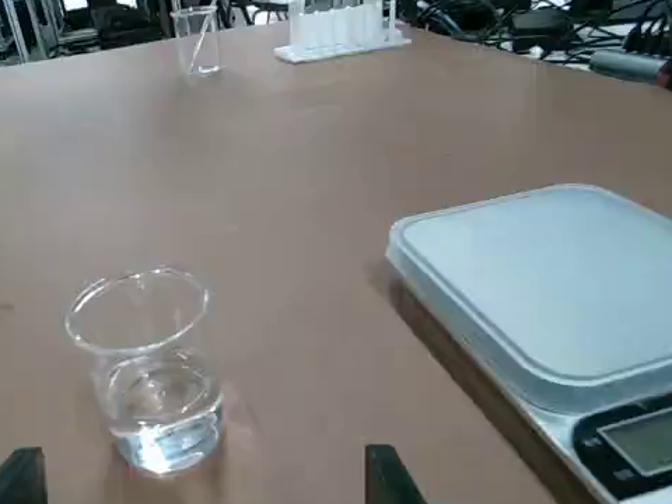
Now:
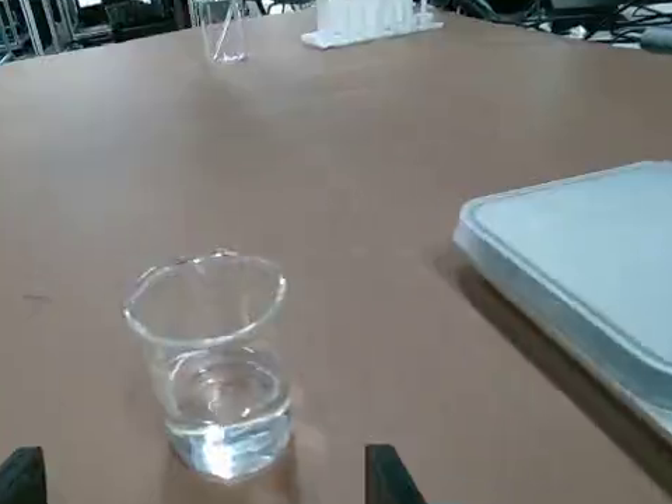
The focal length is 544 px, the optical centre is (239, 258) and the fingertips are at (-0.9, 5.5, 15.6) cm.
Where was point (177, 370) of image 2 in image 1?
[116, 377]
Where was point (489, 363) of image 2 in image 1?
[407, 370]
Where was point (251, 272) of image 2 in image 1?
[183, 287]
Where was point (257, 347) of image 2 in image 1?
[189, 354]
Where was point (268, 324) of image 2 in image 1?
[195, 333]
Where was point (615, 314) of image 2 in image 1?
[511, 330]
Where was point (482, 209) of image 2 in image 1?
[412, 227]
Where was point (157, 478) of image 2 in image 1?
[100, 476]
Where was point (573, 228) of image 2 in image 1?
[490, 248]
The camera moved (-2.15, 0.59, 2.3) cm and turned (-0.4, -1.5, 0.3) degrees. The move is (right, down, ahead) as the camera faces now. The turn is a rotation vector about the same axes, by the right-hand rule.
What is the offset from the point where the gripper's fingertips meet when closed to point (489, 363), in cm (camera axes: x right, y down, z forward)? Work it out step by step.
In image 1: (407, 370)
Lens distortion: small
Without the rotation = (407, 370) rotated by (0.4, 1.5, -0.3) degrees = (423, 366)
Parallax in x = 423 - 489 = -66 px
Pixels from centre = 423 - 239 = 184 px
Depth = (focal length × move right - pixels from centre × move ahead) / parallax = (544 × (-2.15) - 184 × 2.3) / (-66) = (-1169.6 - 423.2) / (-66) = -1592.8 / (-66) = 24.1 cm
Right of the camera = (x - centre x) × depth / focal length = (489 - 239) × 24.1 / 544 = 11.1 cm
Down from the camera = (y - centre y) × depth / focal length = (363 - 258) × 24.1 / 544 = 4.7 cm
Offset = (right, down, depth) - fingertips = (11.1, 4.7, 24.1) - (-0.9, 5.5, 15.6) = (12.0, -0.8, 8.5) cm
Between the fingers? no
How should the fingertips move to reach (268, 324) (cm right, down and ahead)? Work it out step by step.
In image 1: (195, 333)
Lens distortion: small
Without the rotation = (195, 333) rotated by (0.4, 1.5, -0.3) degrees = (210, 329)
Parallax in x = 210 - 268 = -58 px
Pixels from centre = 210 - 239 = -29 px
Depth = (focal length × move right - pixels from centre × move ahead) / parallax = (544 × (-2.15) - (-29) × 2.3) / (-58) = (-1169.6 - (-66.7)) / (-58) = -1102.9 / (-58) = 19.0 cm
Right of the camera = (x - centre x) × depth / focal length = (268 - 239) × 19.0 / 544 = 1.0 cm
Down from the camera = (y - centre y) × depth / focal length = (324 - 258) × 19.0 / 544 = 2.3 cm
Offset = (right, down, depth) - fingertips = (1.0, 2.3, 19.0) - (-0.9, 5.5, 15.6) = (1.9, -3.2, 3.4) cm
Between the fingers? no
